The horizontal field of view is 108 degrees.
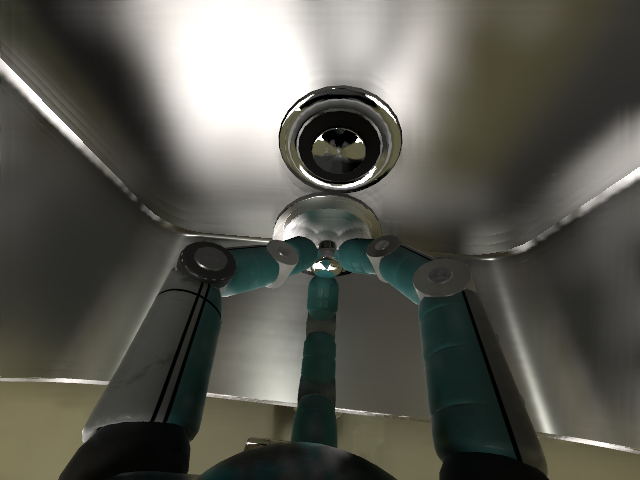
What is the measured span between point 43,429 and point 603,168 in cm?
65.5

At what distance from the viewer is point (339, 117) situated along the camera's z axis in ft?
0.51

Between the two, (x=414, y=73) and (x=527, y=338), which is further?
(x=527, y=338)

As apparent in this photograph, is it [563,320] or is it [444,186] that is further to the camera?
[563,320]

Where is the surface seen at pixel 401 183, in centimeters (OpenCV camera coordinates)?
(6.9, -4.8, 19.9)

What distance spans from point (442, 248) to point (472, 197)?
8.9 cm

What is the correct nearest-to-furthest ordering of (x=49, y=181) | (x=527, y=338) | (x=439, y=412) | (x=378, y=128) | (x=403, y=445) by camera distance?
1. (x=439, y=412)
2. (x=378, y=128)
3. (x=49, y=181)
4. (x=527, y=338)
5. (x=403, y=445)

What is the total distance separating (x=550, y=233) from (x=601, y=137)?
113mm

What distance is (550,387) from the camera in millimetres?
216

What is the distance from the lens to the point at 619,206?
7.11 inches

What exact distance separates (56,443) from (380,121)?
52.5 cm

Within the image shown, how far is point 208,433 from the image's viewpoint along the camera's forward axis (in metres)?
0.30

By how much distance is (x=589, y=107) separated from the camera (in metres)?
0.14

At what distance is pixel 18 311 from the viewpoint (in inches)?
6.85

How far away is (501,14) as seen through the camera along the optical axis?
0.11 m

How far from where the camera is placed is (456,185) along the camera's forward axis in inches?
7.70

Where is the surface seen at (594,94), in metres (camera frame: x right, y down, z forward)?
(0.153, -0.081, 0.131)

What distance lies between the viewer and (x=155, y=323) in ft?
0.18

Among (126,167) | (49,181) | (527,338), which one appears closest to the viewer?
(49,181)

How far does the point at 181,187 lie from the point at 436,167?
23.3 cm

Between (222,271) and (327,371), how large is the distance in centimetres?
7.7

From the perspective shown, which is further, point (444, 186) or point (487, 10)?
point (444, 186)

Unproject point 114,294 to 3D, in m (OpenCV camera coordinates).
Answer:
(-0.214, 0.057, 0.244)
